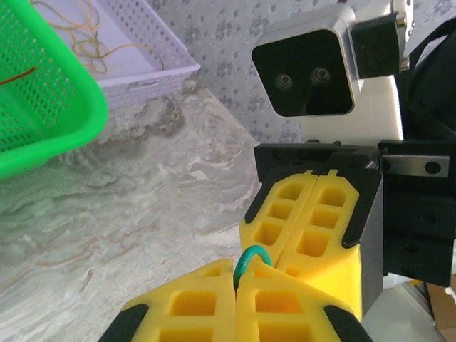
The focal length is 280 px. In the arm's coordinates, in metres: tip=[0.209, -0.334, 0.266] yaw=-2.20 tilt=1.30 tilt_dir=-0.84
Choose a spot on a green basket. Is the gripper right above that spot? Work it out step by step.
Green basket: at (53, 108)
Spot straight below the gripper: below the picture
Offset right in the picture ≈ -0.119 m
Offset up in the picture ≈ 0.237 m
Picture right, in the arm's axes = (cos(yaw), sin(yaw)) = (cos(-2.20), sin(-2.20)) = (-0.589, -0.808)
Picture up, in the arm's axes = (-sin(yaw), cos(yaw)) = (0.808, -0.589)
Move = offset right · picture right + offset up · picture up = -0.119 · (-0.589, -0.808) + 0.237 · (0.808, -0.589) = (0.262, -0.043) m
New position = tip + move = (0.209, -0.334) + (0.262, -0.043) = (0.471, -0.377) m
Distance to move = √(0.262² + (-0.043)²) = 0.266 m
Lined up (within 0.02 m)? 0.266 ≥ 0.02, so no
